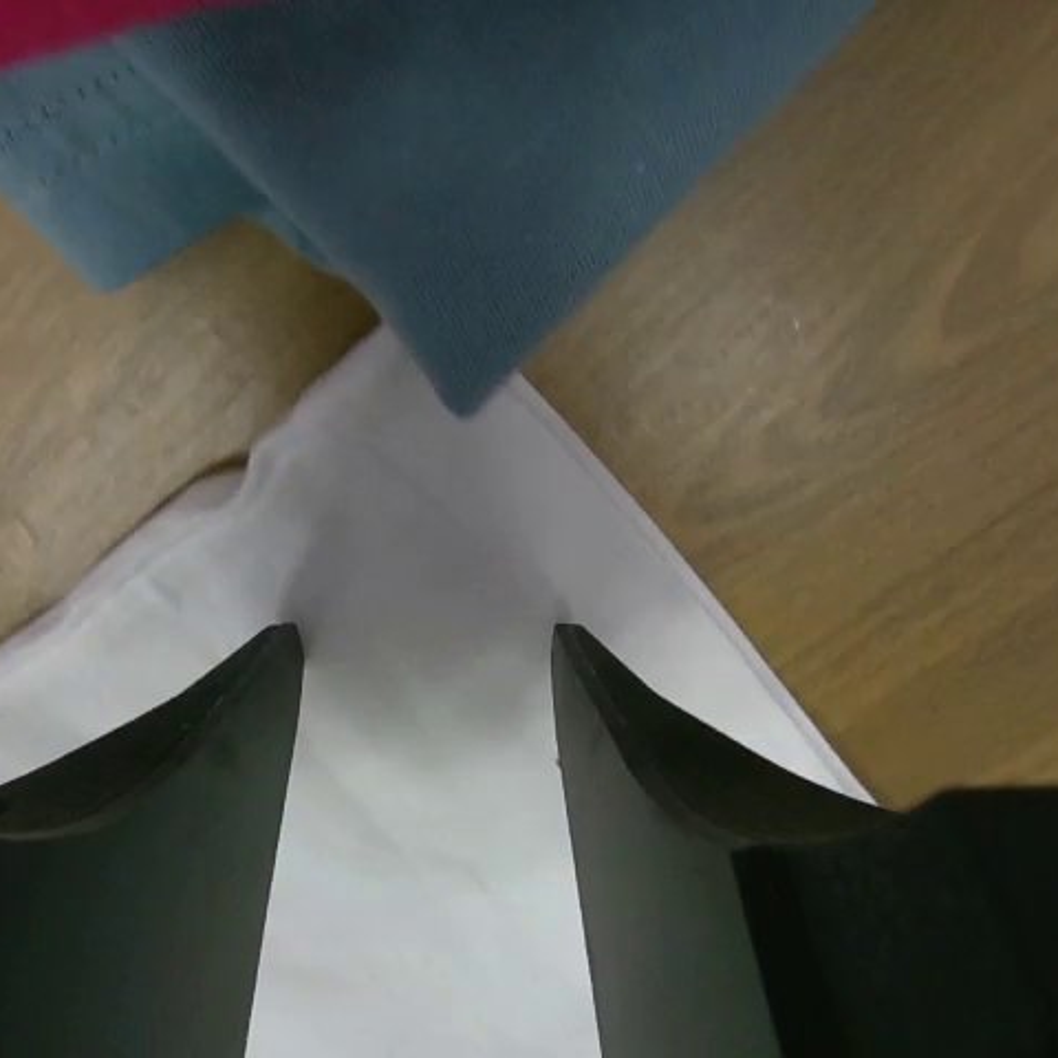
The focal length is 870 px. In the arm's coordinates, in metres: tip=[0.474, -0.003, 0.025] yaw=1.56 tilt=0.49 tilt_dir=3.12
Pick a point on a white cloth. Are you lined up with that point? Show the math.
White cloth: at (424, 541)
Spot straight below the gripper: (423, 628)
Gap right in the image ≈ 0.001 m
Gap up in the image ≈ 0.017 m
Image right, in the arm's axes = (cos(yaw), sin(yaw)) = (cos(1.56), sin(1.56)) = (0.011, 1.000)
Image up, in the arm's axes = (-sin(yaw), cos(yaw)) = (-1.000, 0.011)
Move = gap right · image right + gap up · image up = 0.001 · (0.011, 1.000) + 0.017 · (-1.000, 0.011) = (-0.017, 0.001) m
Goal = tip + move = (0.474, -0.003) + (-0.017, 0.001) = (0.457, -0.002) m
Length of the move = √((-0.017)² + 0.001²) = 0.017 m
Lined up (within 0.02 m)? 0.017 < 0.02, so yes
